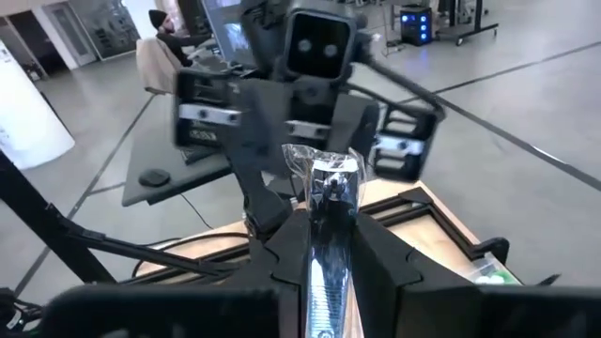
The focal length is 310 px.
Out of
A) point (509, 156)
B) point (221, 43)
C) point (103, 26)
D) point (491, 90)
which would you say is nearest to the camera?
point (221, 43)

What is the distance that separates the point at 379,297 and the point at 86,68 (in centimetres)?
705.4

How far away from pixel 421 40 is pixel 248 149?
16.317ft

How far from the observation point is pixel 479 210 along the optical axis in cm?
175.9

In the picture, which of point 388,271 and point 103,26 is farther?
point 103,26

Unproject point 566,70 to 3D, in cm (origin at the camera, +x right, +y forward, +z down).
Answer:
(252.9, 286.2, -94.2)

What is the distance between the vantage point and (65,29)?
5.01 m

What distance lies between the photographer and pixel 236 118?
20.0 centimetres

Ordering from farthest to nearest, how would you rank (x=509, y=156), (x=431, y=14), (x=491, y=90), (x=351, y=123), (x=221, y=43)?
(x=431, y=14) > (x=491, y=90) > (x=509, y=156) > (x=221, y=43) > (x=351, y=123)

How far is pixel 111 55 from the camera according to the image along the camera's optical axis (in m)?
5.41

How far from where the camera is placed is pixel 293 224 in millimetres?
90

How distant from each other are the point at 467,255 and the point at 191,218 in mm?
1970

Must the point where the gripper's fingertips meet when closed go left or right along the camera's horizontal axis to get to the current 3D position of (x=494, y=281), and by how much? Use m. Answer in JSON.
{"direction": "right", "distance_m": 0.298}

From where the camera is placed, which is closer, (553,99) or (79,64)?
(553,99)

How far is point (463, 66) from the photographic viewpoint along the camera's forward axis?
3.47 meters

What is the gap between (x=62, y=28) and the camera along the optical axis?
16.350 ft

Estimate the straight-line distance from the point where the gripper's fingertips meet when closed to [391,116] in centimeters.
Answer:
13.2

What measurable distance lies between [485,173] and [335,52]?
215.9cm

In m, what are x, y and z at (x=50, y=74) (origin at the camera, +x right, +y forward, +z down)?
(-4.259, 5.121, -1.622)

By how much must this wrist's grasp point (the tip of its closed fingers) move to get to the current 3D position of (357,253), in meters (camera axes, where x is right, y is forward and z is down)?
(0.006, -0.022, 0.005)

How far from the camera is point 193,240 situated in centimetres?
80.1

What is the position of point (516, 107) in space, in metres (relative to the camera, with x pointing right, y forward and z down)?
(1.826, 2.554, -0.530)

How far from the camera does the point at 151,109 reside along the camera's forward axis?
14.534ft

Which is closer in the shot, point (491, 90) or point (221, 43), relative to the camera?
point (221, 43)

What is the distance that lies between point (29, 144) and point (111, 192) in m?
1.63

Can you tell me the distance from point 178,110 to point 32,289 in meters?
2.54

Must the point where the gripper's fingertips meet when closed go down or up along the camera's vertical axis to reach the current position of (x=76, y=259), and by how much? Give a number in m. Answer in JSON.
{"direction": "down", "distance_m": 0.151}
